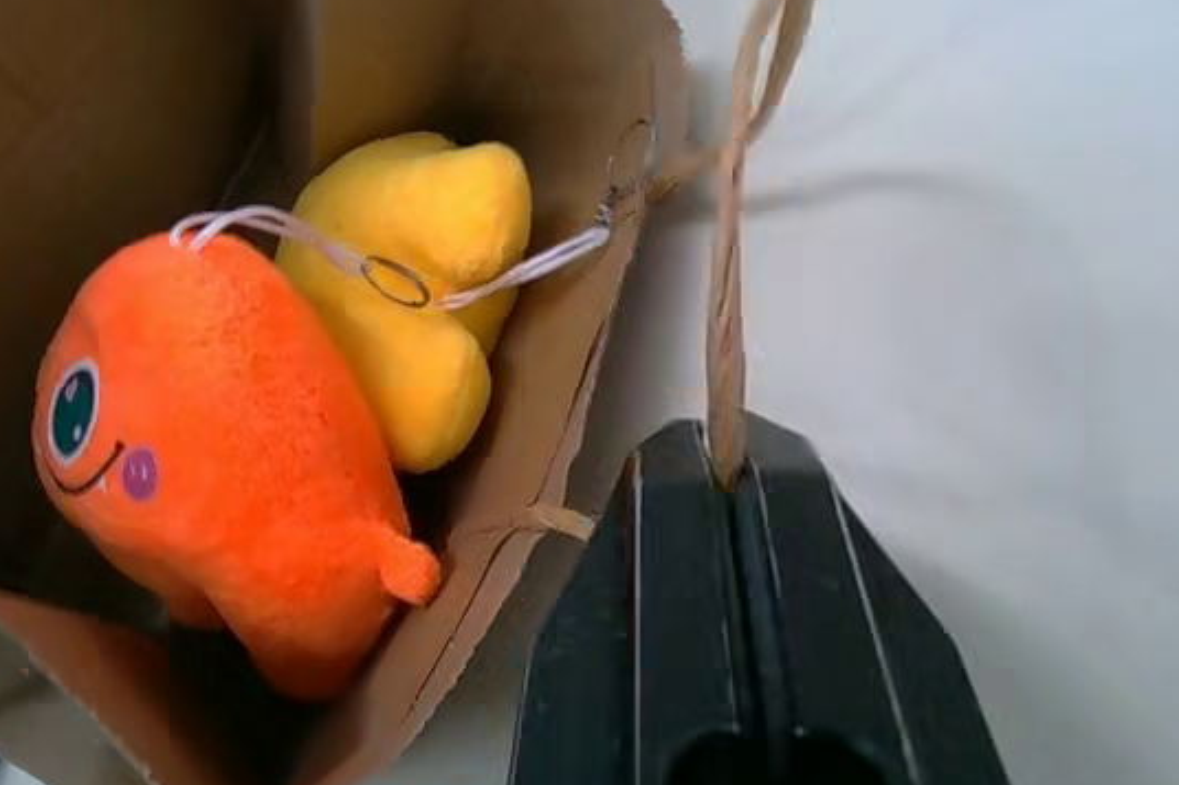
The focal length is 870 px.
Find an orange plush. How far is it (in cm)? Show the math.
Pixel: (212, 451)
Endpoints: (76, 297), (393, 614)
Span in pixels = √((393 - 76)² + (614 - 297)²) = 448 px
Physical span ≈ 8.8 cm
Distance = focal length · physical span / span in pixels = 870 · 8.8 / 448 = 17.1 cm
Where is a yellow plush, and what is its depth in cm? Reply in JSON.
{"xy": [423, 295], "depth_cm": 18.9}
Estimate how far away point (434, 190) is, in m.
0.191
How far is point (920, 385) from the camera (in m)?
0.141
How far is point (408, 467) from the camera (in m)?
0.187
